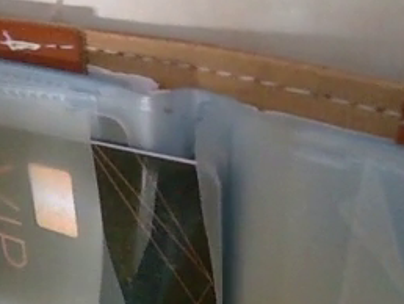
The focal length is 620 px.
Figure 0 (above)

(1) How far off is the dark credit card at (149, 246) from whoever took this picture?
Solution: 8.6cm
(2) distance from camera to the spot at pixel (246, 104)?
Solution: 7.6cm
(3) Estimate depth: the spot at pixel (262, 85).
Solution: 7.5cm
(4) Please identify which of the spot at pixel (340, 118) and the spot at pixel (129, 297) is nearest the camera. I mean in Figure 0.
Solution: The spot at pixel (340, 118)
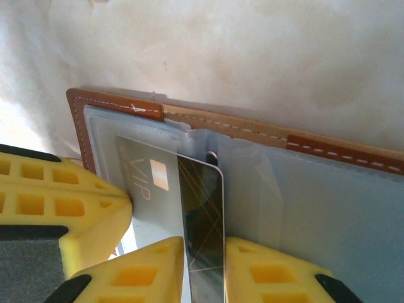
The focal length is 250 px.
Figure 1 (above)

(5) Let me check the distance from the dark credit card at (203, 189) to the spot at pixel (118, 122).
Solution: 4.4cm
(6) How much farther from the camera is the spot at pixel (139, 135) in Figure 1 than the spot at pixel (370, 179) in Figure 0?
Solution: 2.2cm
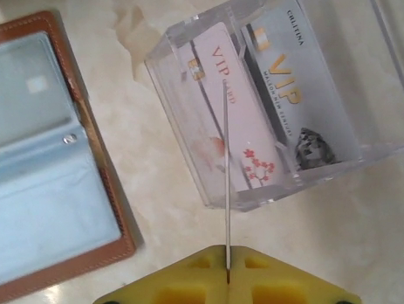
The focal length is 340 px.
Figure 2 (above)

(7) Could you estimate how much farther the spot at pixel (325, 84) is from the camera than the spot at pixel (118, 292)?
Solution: 9.5cm
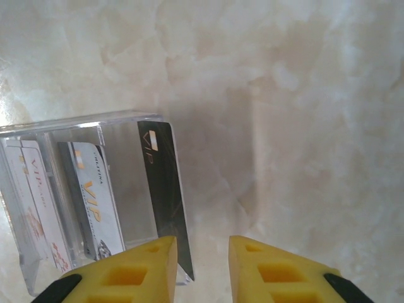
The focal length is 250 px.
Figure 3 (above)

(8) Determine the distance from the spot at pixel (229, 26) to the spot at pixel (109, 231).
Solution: 16.0cm
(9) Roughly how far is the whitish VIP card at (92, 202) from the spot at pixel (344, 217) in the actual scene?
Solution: 21.9cm
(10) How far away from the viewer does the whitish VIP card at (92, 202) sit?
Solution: 15.0cm
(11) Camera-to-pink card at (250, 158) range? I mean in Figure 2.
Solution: 18.3cm
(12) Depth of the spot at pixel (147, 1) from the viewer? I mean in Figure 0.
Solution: 8.2cm
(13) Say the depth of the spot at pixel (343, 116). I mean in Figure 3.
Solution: 20.9cm
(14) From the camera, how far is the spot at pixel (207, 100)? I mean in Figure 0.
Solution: 7.8cm
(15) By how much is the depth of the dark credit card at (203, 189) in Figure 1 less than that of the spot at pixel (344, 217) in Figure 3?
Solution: 15.2cm
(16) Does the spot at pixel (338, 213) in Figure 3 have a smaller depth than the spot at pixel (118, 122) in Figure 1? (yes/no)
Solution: No
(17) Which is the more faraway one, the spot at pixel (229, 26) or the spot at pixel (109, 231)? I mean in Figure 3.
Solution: The spot at pixel (229, 26)
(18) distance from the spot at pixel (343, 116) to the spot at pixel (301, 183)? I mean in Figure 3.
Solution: 6.7cm
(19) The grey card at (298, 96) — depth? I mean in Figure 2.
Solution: 17.2cm
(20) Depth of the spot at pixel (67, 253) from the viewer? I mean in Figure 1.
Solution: 7.6cm
